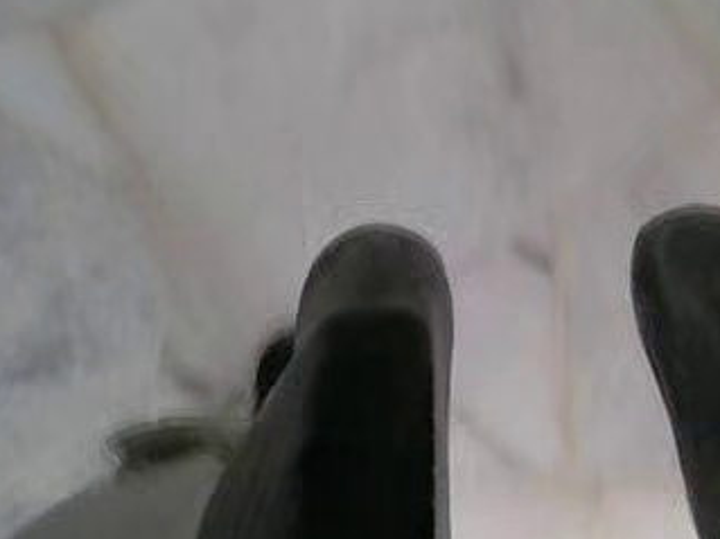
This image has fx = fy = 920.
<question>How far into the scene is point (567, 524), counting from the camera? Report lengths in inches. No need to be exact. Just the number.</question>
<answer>25</answer>
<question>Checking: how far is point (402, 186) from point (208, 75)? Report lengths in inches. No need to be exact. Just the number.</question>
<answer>6</answer>
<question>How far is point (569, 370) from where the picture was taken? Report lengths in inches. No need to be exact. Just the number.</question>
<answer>25</answer>
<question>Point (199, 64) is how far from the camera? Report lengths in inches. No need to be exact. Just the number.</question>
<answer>26</answer>
